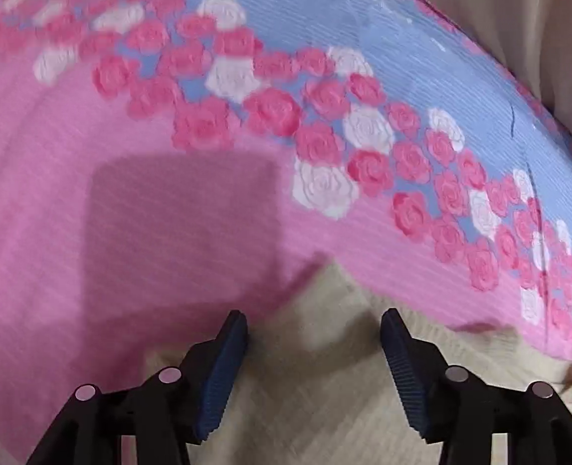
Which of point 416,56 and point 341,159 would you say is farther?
point 416,56

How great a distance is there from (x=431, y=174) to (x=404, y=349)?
12.0 centimetres

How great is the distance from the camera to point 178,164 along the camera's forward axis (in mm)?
127

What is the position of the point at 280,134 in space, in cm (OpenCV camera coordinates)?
(-0.3, -4.8, 14.4)

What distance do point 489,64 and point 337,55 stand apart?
0.899ft

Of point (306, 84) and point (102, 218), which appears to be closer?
point (102, 218)

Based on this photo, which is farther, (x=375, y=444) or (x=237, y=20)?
(x=237, y=20)

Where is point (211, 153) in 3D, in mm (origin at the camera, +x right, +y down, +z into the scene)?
(-34, -35, 132)

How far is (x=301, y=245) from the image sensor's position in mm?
129

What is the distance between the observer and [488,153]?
203mm

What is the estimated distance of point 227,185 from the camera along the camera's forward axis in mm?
129

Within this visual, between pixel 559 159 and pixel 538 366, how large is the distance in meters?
0.275

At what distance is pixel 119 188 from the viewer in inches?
4.60

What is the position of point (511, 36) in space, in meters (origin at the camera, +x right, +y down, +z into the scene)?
(0.276, -0.253, 0.245)

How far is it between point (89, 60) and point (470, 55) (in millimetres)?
393

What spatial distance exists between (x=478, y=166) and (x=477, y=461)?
0.680 feet

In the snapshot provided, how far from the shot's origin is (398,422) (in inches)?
4.51

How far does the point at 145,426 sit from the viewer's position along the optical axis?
56 millimetres

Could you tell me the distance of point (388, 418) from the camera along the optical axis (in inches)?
4.49

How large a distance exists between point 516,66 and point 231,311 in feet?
1.493

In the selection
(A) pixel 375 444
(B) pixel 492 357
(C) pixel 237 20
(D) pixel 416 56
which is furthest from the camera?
(D) pixel 416 56

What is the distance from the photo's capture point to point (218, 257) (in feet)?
0.391

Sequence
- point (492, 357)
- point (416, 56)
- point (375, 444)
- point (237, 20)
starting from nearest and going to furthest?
1. point (375, 444)
2. point (492, 357)
3. point (237, 20)
4. point (416, 56)
